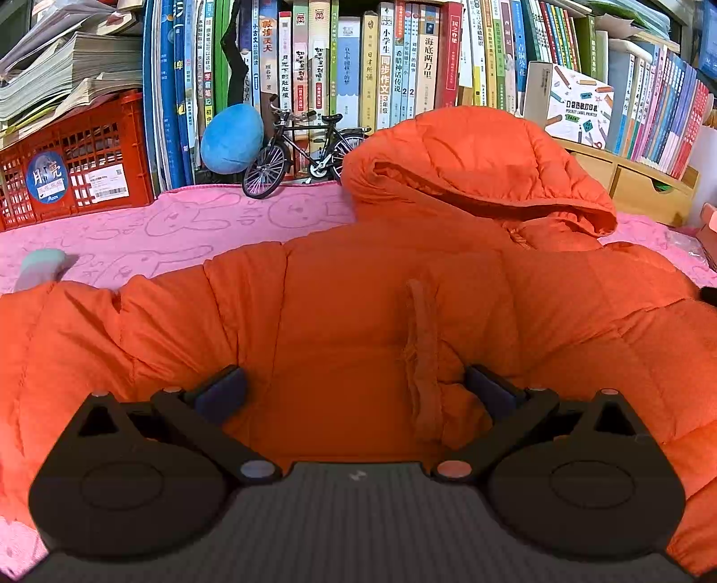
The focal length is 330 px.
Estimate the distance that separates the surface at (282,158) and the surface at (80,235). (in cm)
24.8
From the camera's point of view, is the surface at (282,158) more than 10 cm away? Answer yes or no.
yes
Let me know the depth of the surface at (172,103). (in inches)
11.3
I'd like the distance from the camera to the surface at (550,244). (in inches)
8.3
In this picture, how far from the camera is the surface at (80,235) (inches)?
10.8
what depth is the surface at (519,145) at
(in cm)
27.2
